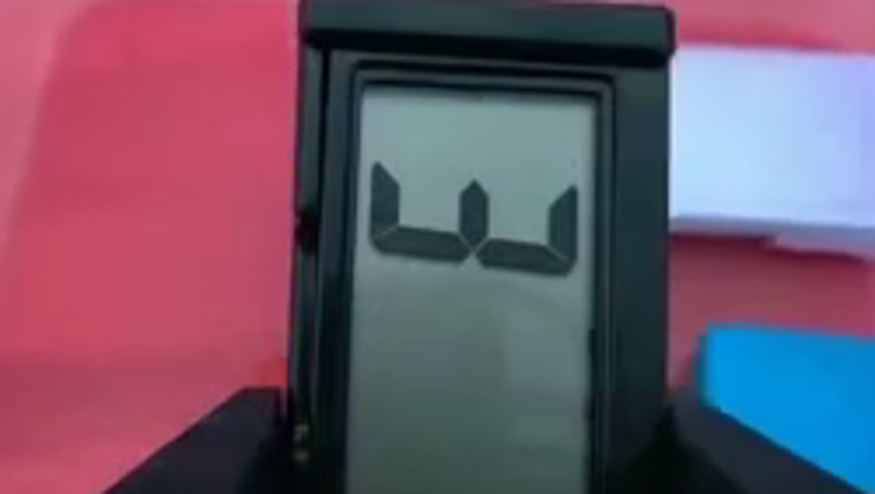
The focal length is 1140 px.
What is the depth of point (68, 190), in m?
0.229
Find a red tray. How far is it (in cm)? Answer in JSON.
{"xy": [113, 22], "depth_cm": 24.6}
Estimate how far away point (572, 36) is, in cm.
10.4
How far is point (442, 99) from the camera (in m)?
0.106
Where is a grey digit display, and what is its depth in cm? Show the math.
Pixel: (470, 197)
Edges: (349, 349), (590, 355)
Size in the image = sqrt((590 - 349)**2 + (355 - 349)**2) = 241 px
Actual size ~ 2.2 cm
Depth = focal length * actual size / size in the image = 1140 * 2.2 / 241 = 10.4 cm
